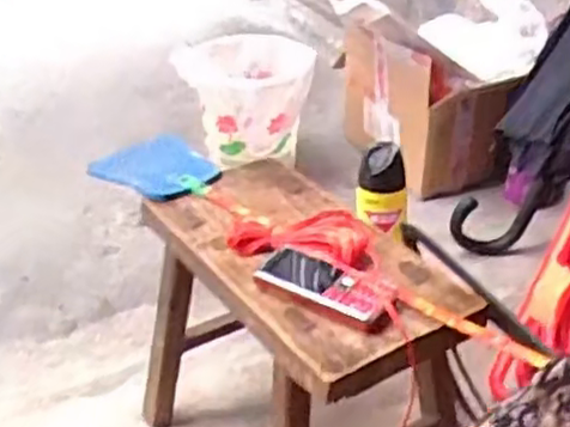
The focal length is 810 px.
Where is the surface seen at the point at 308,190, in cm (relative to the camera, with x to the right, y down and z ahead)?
(2.5, -2.5, 88.1)

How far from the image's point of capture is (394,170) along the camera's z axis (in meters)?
1.006

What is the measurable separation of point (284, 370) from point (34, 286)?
2.232 ft

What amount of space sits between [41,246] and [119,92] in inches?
18.89

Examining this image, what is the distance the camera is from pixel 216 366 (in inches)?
42.84

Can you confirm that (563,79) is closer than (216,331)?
No

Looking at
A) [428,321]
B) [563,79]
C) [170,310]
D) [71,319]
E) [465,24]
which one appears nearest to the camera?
[428,321]

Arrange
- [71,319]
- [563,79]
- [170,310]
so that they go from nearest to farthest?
[170,310]
[563,79]
[71,319]

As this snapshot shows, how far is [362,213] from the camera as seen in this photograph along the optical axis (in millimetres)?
1044

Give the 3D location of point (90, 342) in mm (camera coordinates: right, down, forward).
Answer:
(-282, 188, 1168)

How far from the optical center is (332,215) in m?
0.786

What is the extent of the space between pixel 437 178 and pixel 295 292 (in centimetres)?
76.3

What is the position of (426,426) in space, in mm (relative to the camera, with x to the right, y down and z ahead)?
(144, 216, 818)

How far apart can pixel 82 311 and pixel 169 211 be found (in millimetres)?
424

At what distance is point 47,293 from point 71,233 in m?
0.187

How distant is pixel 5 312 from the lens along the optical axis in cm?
118.8

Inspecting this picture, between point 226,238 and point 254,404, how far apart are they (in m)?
0.337

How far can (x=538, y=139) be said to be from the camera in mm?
1078

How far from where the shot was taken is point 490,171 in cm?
143.8

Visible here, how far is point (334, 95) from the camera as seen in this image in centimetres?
157.5

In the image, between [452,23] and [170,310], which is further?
[452,23]

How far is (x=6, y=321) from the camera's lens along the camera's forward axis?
1.179 meters
